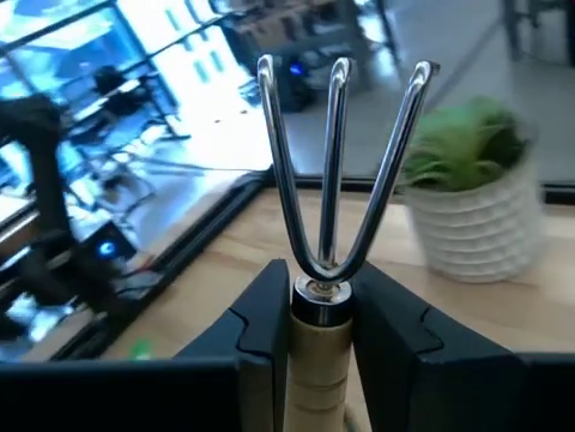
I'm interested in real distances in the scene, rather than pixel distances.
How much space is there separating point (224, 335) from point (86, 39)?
4776 mm

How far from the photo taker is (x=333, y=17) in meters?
3.267

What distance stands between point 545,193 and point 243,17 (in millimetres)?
3907

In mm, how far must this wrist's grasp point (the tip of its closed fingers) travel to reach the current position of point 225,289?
506

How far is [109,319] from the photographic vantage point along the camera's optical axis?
613 millimetres

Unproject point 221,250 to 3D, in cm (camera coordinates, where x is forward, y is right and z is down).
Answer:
(69.0, -11.7, 6.0)

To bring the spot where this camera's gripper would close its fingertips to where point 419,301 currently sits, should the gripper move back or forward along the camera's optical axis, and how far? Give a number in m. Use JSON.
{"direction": "back", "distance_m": 0.031}

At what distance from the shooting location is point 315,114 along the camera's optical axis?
339.1cm

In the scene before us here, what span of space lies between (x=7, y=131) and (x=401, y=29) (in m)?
4.597

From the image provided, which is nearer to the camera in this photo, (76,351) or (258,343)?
(258,343)

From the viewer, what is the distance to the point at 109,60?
13.435 feet

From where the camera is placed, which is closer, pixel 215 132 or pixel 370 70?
pixel 370 70

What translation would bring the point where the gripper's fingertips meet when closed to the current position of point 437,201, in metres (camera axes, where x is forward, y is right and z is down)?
(0.256, 0.131, -0.032)

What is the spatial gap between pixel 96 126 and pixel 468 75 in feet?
11.371

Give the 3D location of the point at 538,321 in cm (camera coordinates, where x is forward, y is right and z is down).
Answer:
(35.8, 23.2, 9.7)

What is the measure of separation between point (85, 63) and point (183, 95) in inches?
40.71

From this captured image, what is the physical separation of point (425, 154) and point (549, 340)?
0.198m

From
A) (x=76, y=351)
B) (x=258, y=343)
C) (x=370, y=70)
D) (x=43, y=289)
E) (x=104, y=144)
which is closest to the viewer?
(x=258, y=343)

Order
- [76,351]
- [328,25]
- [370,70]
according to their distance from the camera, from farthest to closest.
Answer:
[370,70]
[328,25]
[76,351]

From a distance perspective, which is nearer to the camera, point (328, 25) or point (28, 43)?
point (328, 25)

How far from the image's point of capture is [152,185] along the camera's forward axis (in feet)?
12.221

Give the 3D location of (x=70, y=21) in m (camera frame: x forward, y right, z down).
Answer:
(3.856, -2.187, -1.958)

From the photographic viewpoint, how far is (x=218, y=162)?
3451mm

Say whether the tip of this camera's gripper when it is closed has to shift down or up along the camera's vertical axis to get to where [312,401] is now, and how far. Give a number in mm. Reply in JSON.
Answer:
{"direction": "down", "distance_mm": 27}

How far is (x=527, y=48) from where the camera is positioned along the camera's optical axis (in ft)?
8.865

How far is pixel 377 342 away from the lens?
7.7 centimetres

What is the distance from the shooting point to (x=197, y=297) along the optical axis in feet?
2.002
